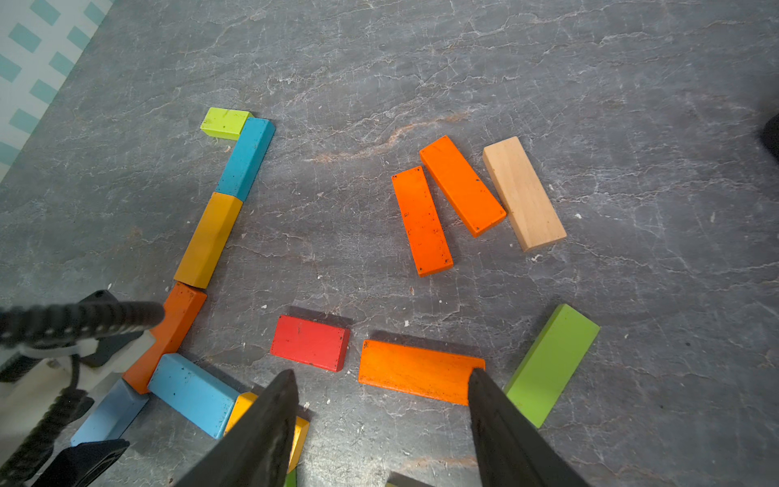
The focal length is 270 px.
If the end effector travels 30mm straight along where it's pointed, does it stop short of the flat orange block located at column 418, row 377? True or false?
True
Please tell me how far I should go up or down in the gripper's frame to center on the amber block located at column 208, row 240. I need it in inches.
It's 1.5in down in the gripper's frame.
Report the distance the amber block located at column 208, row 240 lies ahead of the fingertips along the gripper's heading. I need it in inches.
Looks like 7.1in.
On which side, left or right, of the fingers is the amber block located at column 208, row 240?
Left, I think.
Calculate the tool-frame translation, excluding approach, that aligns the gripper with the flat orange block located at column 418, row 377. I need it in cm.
Move 2.4cm right and 8.5cm down.
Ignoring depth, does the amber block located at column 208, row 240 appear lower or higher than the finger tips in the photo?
In the photo, the amber block located at column 208, row 240 appears higher than the finger tips.
